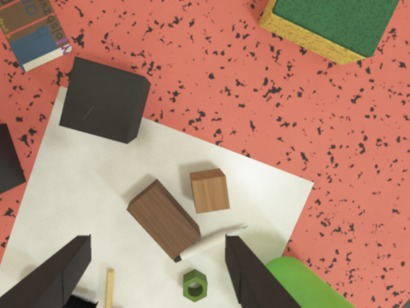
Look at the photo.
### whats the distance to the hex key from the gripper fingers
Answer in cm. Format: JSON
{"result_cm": 19}

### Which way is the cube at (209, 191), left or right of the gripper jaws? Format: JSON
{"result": "right"}

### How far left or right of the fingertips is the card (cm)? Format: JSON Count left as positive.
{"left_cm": 14}

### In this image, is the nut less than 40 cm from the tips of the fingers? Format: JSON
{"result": true}

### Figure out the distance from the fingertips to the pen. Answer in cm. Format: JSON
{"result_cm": 15}

